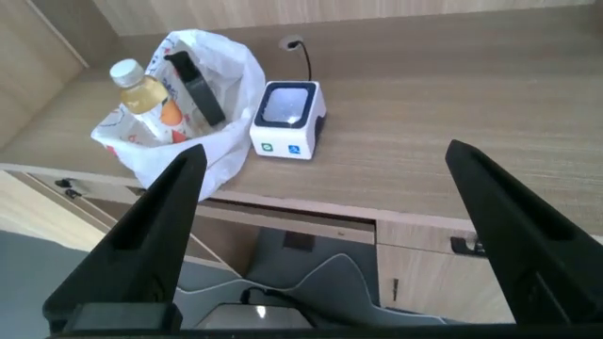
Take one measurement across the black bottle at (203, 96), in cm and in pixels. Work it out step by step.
Real size ≈ 13.8 cm
Opposite edges: (175, 53), (220, 121)
Size in pixels = √((220 - 175)² + (121 - 53)²) = 82 px
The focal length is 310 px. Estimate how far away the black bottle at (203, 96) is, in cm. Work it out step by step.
Depth = focal length × real size / size in pixels = 310 × 13.8 / 82 = 52.2 cm
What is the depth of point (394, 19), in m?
0.686
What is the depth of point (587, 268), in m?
0.065
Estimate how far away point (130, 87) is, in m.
0.421
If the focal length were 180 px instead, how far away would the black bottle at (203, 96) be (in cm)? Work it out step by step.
Depth = focal length × real size / size in pixels = 180 × 13.8 / 82 = 30.3 cm
